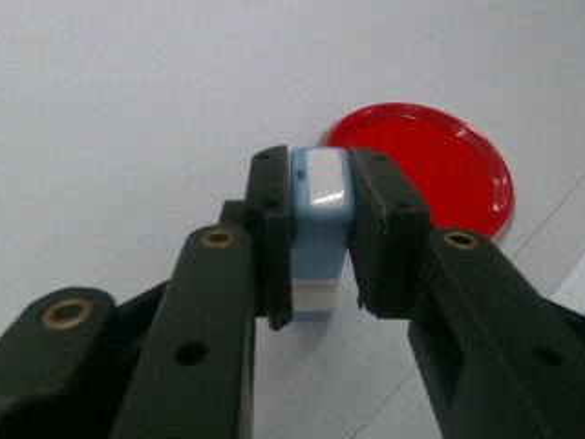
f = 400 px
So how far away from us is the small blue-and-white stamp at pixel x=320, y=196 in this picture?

10.0 cm

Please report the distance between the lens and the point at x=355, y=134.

16.5 cm

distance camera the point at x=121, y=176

16.0 cm

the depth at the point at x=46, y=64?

19.5 cm

